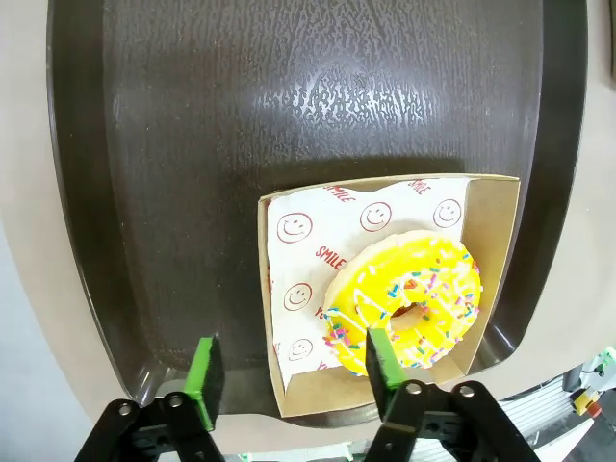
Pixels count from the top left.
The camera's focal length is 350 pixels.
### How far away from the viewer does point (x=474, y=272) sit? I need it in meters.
about 0.175 m

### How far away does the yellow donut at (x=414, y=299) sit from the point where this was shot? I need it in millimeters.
about 171 mm

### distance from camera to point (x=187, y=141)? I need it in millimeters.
about 158 mm

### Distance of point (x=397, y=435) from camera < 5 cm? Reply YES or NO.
NO

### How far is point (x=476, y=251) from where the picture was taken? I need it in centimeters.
about 19.1 cm

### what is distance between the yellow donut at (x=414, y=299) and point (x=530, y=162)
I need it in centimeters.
about 12.7 cm

